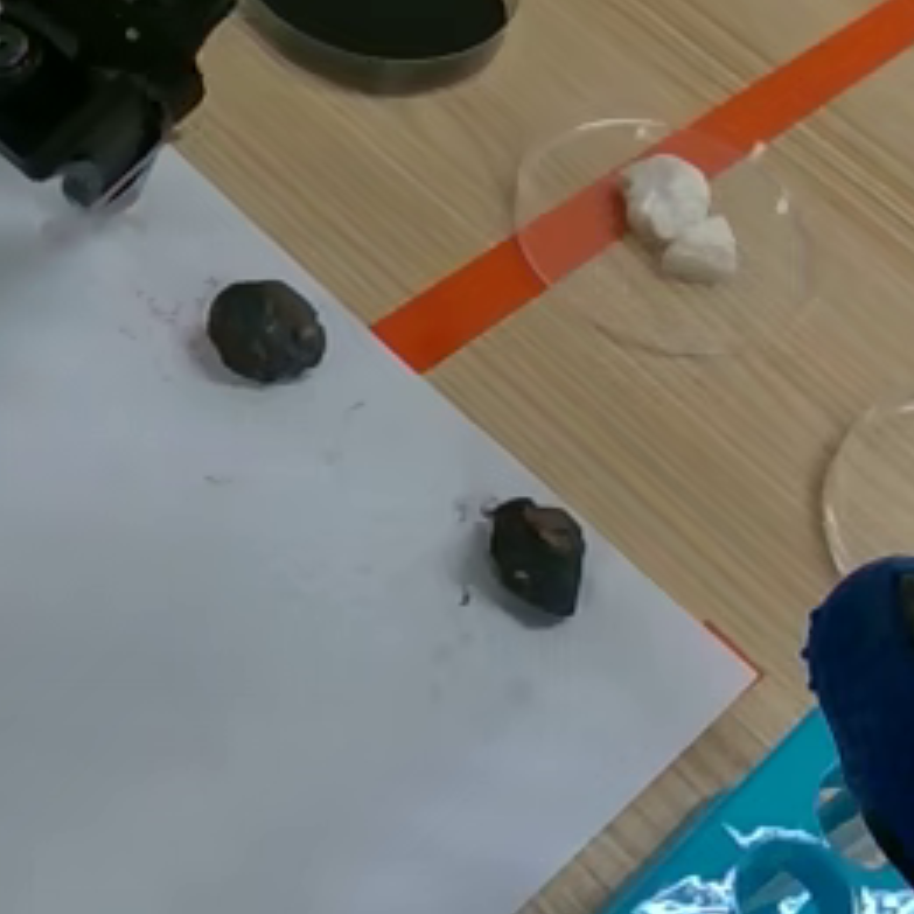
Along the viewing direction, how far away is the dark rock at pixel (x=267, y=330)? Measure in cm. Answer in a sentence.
The camera sees the dark rock at pixel (x=267, y=330) at a depth of 33.9 cm.
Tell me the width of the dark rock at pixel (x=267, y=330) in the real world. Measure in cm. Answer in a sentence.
The span of the dark rock at pixel (x=267, y=330) from edge to edge is 2.9 cm.
